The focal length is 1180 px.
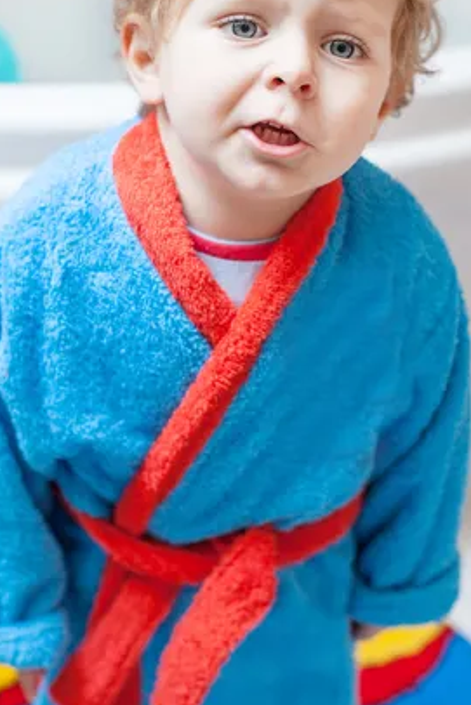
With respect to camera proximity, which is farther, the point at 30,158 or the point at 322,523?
the point at 30,158

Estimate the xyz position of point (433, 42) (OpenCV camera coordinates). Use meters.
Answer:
(0.12, -0.19, 0.71)

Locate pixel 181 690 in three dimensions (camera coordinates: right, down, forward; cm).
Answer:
(-3, 21, 76)

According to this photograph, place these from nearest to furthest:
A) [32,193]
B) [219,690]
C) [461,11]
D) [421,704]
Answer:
1. [32,193]
2. [219,690]
3. [421,704]
4. [461,11]

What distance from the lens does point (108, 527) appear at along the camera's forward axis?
0.75 m

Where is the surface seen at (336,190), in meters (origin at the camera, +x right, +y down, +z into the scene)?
(0.06, -0.10, 0.69)

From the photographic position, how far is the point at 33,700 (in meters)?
0.87

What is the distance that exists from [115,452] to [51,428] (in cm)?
4

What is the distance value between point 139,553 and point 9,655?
10 centimetres

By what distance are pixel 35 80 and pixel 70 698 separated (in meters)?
0.97

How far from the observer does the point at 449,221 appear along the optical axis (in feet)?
3.61

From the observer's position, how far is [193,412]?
0.67 meters

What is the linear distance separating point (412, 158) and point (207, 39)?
477mm

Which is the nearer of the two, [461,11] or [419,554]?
[419,554]

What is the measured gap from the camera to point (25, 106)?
0.92 meters

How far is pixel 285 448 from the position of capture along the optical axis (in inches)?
28.0

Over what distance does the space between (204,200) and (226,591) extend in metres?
0.25

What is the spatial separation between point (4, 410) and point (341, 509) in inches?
9.2

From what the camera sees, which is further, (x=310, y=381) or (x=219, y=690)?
(x=219, y=690)

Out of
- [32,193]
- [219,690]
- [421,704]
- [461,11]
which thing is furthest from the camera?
[461,11]

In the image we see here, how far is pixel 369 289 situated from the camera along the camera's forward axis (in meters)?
0.69

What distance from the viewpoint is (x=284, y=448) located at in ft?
2.33

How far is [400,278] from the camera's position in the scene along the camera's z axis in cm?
71
